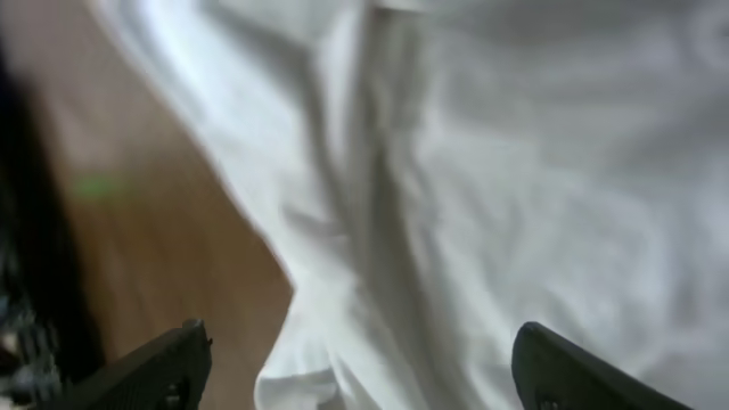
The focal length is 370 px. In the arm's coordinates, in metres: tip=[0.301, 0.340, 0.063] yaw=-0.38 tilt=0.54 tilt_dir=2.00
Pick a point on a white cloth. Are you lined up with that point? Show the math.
White cloth: pixel (467, 148)
Going straight down, the gripper lands at: (427, 274)
Gap right in the picture ≈ 0.015 m
Gap up in the picture ≈ 0.053 m
Picture right, in the arm's axes = (cos(yaw), sin(yaw)) = (cos(-0.38), sin(-0.38)) = (0.929, -0.371)
Picture up, in the arm's axes = (-sin(yaw), cos(yaw)) = (0.371, 0.929)
Move = gap right · picture right + gap up · picture up = 0.015 · (0.929, -0.371) + 0.053 · (0.371, 0.929) = (0.034, 0.044) m
Target = tip + move = (0.301, 0.340) + (0.034, 0.044) = (0.335, 0.384) m
Distance to move = √(0.034² + 0.044²) = 0.056 m
Lined up (within 0.02 m)? 0.056 ≥ 0.02, so no
